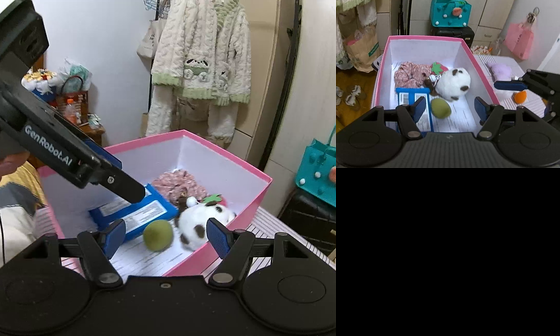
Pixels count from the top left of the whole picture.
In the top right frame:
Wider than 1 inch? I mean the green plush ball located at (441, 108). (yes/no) Yes.
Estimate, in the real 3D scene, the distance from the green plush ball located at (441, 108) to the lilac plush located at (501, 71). 10.3 inches.
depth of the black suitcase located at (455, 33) 36.2 inches.
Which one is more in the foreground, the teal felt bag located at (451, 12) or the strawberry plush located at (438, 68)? The strawberry plush.
